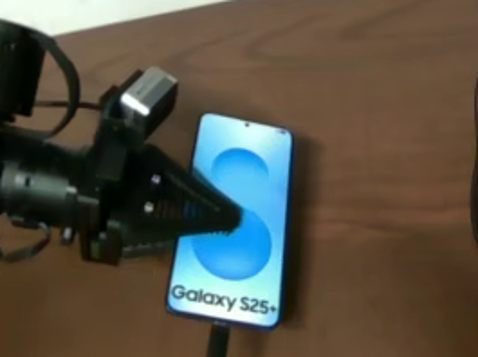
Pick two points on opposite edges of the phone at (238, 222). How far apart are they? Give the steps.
Actual size ~ 14.4 cm
Opposite edges: (220, 322), (257, 123)
Size in pixels = sqrt((257 - 220)**2 + (322 - 123)**2) = 202 px
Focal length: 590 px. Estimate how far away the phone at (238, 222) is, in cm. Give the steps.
Distance = focal length * actual size / size in pixels = 590 * 14.4 / 202 = 42.1 cm
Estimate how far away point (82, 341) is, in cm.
44.8
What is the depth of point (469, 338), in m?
0.358
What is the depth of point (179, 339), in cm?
42.1
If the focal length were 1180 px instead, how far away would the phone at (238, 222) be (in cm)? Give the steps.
Distance = focal length * actual size / size in pixels = 1180 * 14.4 / 202 = 84.1 cm
